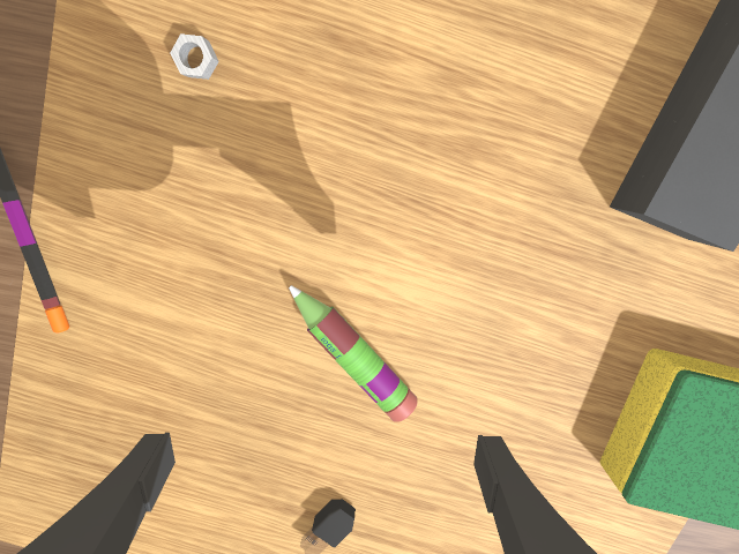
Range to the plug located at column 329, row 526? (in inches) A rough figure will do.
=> 10 inches
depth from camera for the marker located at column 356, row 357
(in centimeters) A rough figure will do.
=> 22 centimeters
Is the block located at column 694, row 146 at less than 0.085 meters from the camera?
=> No
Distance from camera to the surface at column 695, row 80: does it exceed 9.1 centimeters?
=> Yes
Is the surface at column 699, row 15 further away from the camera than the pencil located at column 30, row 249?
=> No
